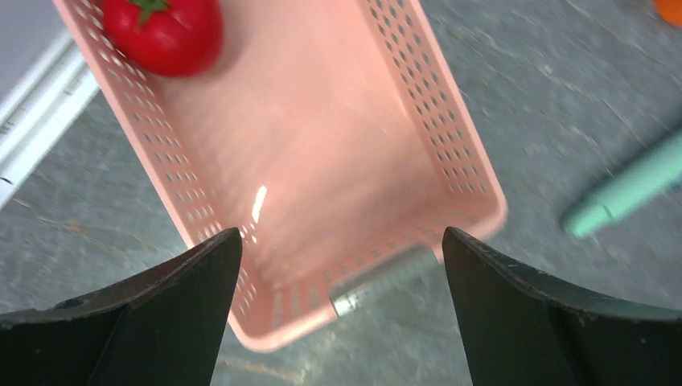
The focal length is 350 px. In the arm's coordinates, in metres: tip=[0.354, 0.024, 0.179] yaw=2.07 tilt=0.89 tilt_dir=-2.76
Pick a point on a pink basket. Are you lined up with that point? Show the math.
Pink basket: at (311, 148)
Spot straight below the gripper: (317, 214)
Gap right in the image ≈ -0.005 m
Gap up in the image ≈ 0.058 m
Image right, in the arm's axes = (cos(yaw), sin(yaw)) = (cos(2.07), sin(2.07)) = (-0.479, 0.878)
Image up, in the arm's axes = (-sin(yaw), cos(yaw)) = (-0.878, -0.479)
Move = gap right × image right + gap up × image up = -0.005 × (-0.479, 0.878) + 0.058 × (-0.878, -0.479) = (-0.049, -0.032) m
Target = tip + move = (0.354, 0.024) + (-0.049, -0.032) = (0.305, -0.008) m
Distance to move = √((-0.049)² + (-0.032)²) = 0.059 m
Lined up (within 0.02 m)? 0.059 ≥ 0.02, so no
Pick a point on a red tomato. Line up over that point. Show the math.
Red tomato: at (164, 32)
Spot straight below the gripper: (317, 214)
Gap right in the image ≈ -0.105 m
Gap up in the image ≈ 0.127 m
Image right, in the arm's axes = (cos(yaw), sin(yaw)) = (cos(2.07), sin(2.07)) = (-0.479, 0.878)
Image up, in the arm's axes = (-sin(yaw), cos(yaw)) = (-0.878, -0.479)
Move = gap right × image right + gap up × image up = -0.105 × (-0.479, 0.878) + 0.127 × (-0.878, -0.479) = (-0.061, -0.153) m
Target = tip + move = (0.354, 0.024) + (-0.061, -0.153) = (0.293, -0.129) m
Distance to move = √((-0.061)² + (-0.153)²) = 0.165 m
Lined up already (within 0.02 m)? 0.165 ≥ 0.02, so no
